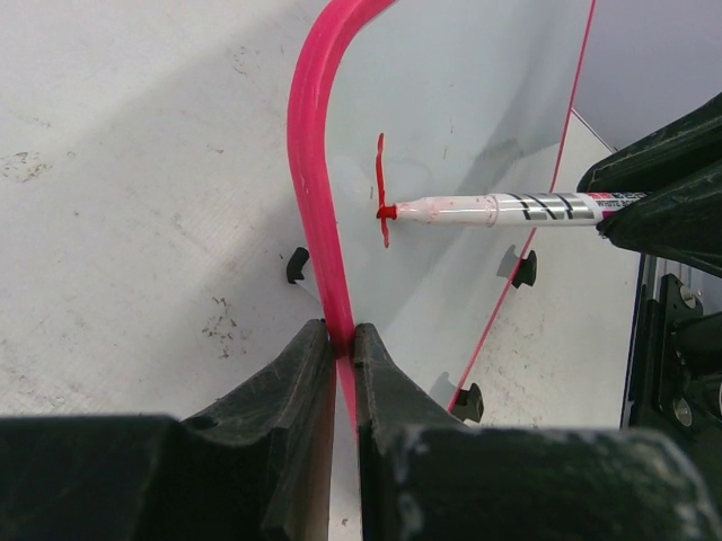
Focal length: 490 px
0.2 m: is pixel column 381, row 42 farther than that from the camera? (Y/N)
N
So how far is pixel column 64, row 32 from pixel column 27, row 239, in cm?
15
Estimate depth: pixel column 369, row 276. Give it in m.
0.14
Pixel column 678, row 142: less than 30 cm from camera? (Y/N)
Y
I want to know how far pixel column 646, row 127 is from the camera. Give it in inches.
27
